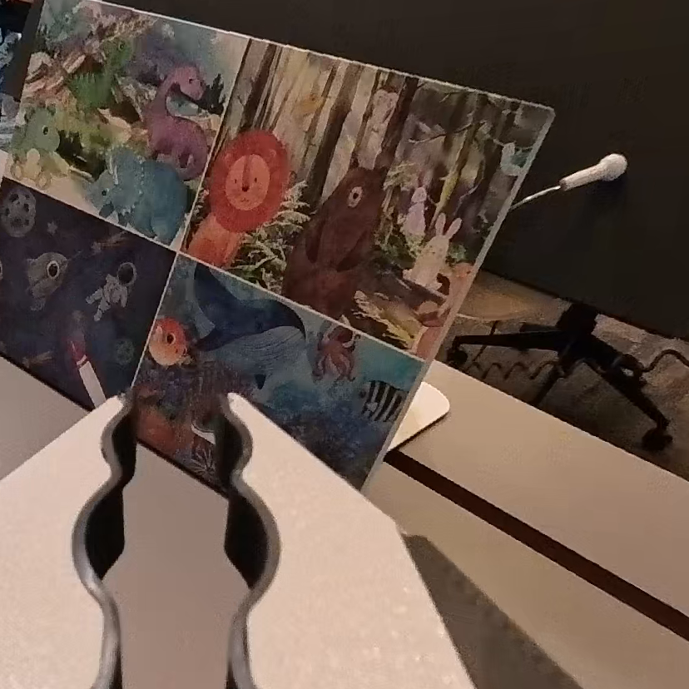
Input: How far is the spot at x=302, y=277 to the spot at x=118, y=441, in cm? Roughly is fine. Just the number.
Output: 25
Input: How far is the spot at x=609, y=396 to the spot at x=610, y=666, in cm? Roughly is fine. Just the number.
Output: 228
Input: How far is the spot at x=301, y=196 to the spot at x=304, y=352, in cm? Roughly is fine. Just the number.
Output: 8
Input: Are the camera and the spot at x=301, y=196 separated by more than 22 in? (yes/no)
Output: no
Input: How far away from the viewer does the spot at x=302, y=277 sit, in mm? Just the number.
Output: 353
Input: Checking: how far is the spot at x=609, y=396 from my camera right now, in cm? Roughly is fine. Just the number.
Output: 250
